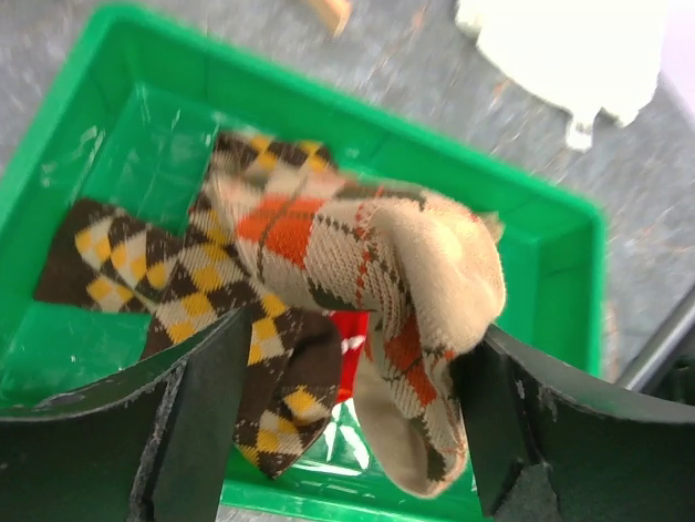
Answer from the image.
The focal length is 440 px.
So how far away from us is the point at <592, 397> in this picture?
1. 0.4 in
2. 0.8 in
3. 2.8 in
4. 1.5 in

3

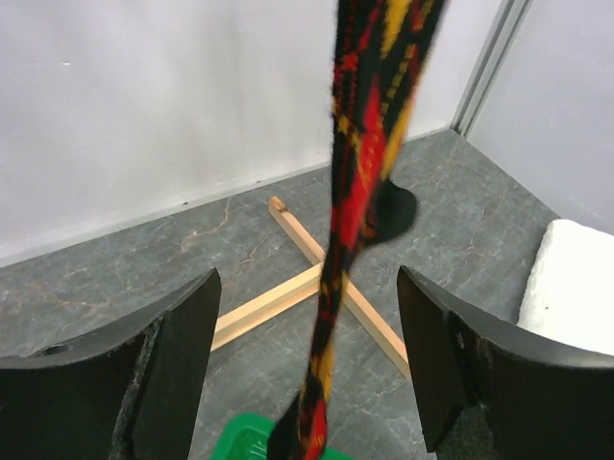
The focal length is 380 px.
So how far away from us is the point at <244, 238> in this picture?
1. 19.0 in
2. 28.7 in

1

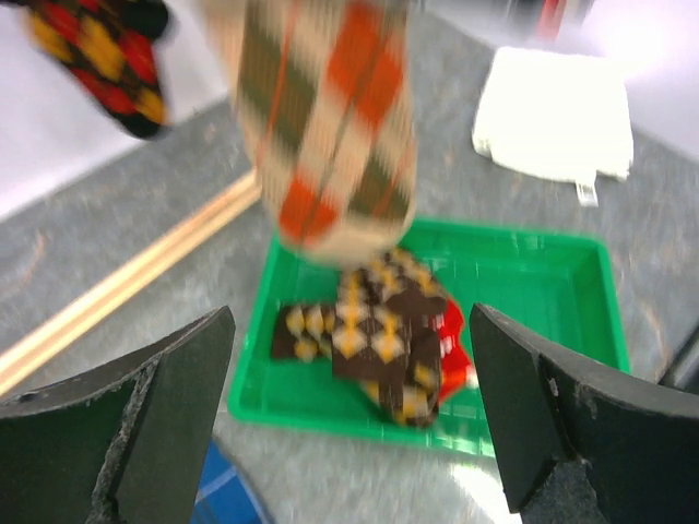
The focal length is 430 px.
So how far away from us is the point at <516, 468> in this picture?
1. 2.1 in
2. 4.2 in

2

